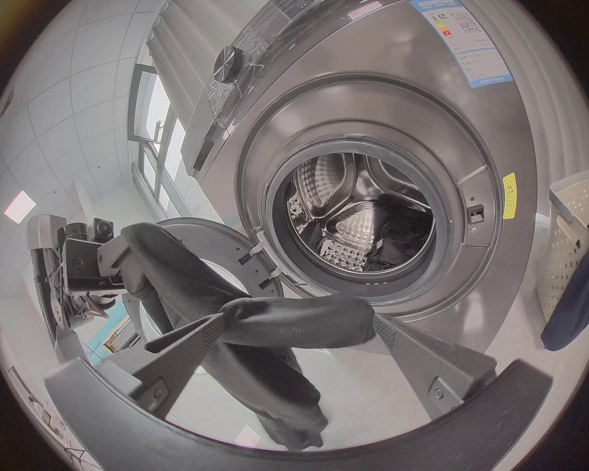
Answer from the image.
Is pixel [285, 141] farther from the camera than pixel [403, 265]?
(A) No
(B) Yes
A
I'd like the distance from the camera to pixel [423, 250].
(A) 0.25 m
(B) 0.62 m
(C) 0.39 m
A
What depth does the camera see pixel [370, 218] at?
(A) 0.35 m
(B) 0.75 m
(C) 0.51 m
C
From the camera, how far is pixel [360, 194]?
(A) 0.47 m
(B) 0.80 m
(C) 1.36 m
(D) 2.31 m
A
Can you tell how far pixel [335, 178] is from the camera?
(A) 0.80 m
(B) 0.50 m
B
Give me the depth of pixel [336, 175].
(A) 0.12 m
(B) 0.30 m
(C) 0.19 m
(D) 0.49 m
D
